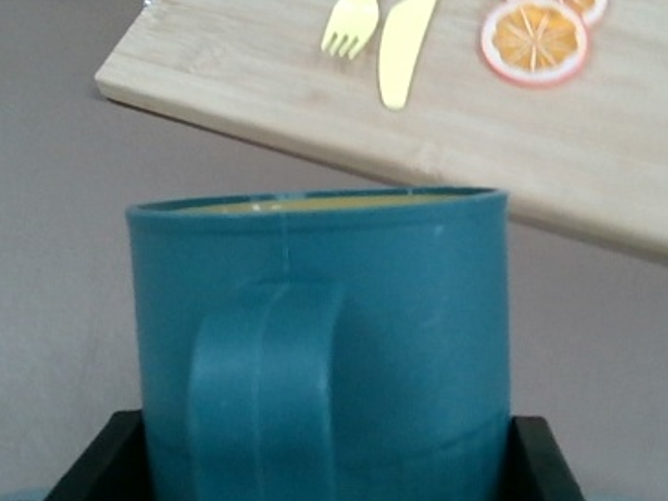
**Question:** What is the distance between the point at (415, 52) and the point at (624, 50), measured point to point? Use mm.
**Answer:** 114 millimetres

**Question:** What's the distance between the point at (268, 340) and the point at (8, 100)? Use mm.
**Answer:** 356 millimetres

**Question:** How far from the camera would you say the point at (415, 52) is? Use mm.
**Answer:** 372 millimetres

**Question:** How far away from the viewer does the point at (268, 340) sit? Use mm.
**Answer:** 104 millimetres

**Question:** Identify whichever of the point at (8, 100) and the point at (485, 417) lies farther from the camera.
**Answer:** The point at (8, 100)

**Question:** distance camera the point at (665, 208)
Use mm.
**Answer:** 323 millimetres

